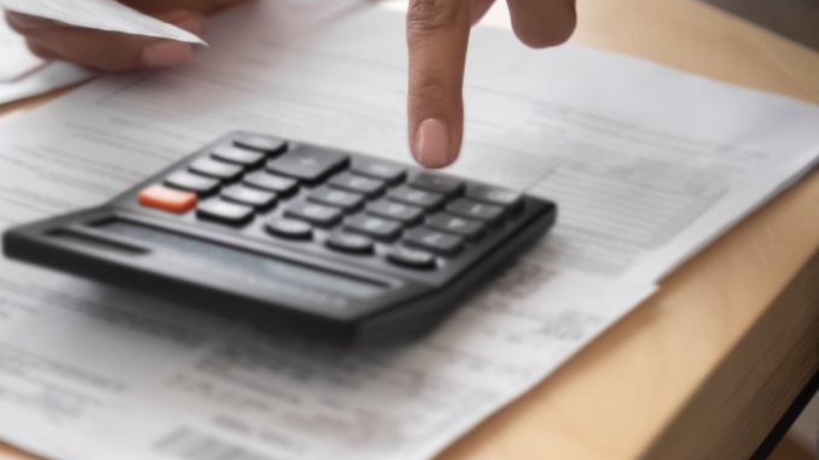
Let me know the depth of the gray calculator key at [308, 163]. Measure in inches.
25.1 in
What's the depth of the calculator display screen in this frame? Measure in inches.
23.0 in
what's the gap in depth from pixel [51, 378] to pixel [807, 132]
Measure in inches.
5.3 in
Estimate the distance from the camera to the black calculator. Measure in inches.
23.5 in
What's the distance to pixel [671, 171] from the camera position? Measure in inches.
26.6 in
I'd like the distance from the camera to pixel [121, 355]. Measure in inches.
22.6 in
